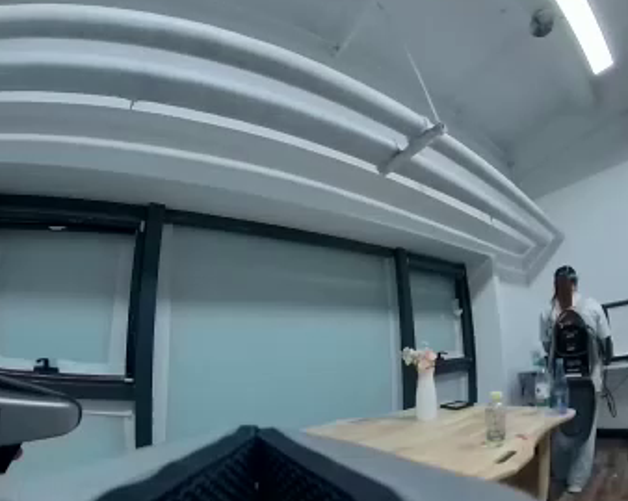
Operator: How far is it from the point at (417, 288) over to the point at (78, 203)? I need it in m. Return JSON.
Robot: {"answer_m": 2.36}
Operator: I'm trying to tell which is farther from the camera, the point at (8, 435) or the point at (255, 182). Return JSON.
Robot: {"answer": "point at (255, 182)"}
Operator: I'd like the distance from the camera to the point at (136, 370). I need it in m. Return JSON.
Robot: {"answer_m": 0.97}
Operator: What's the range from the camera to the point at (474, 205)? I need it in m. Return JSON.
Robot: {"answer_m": 2.01}
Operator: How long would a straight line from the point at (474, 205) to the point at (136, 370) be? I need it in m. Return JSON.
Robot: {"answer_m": 2.35}
